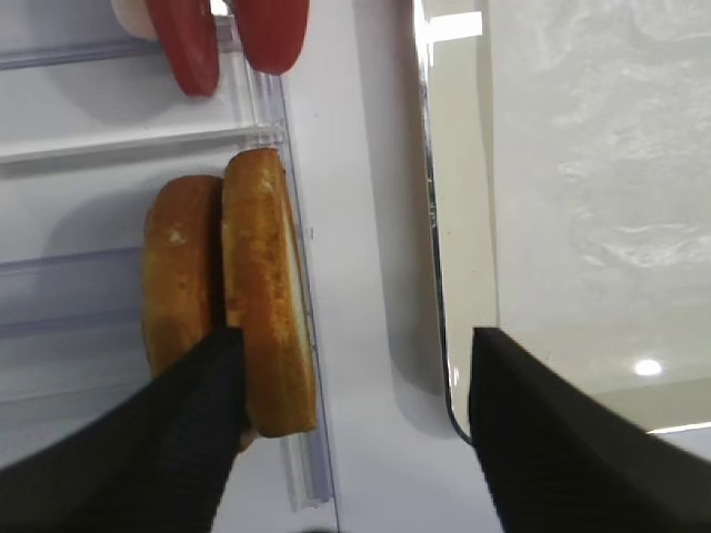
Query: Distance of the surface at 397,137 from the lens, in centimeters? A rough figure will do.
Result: 24 cm
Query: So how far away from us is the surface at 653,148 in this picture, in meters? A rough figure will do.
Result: 0.25 m
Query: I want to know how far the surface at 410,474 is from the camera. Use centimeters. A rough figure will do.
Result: 28 cm
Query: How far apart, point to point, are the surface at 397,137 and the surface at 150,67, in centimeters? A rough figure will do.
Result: 11 cm
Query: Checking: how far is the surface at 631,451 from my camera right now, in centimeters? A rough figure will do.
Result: 7 cm
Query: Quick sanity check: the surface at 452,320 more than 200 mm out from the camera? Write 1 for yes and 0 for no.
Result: 1
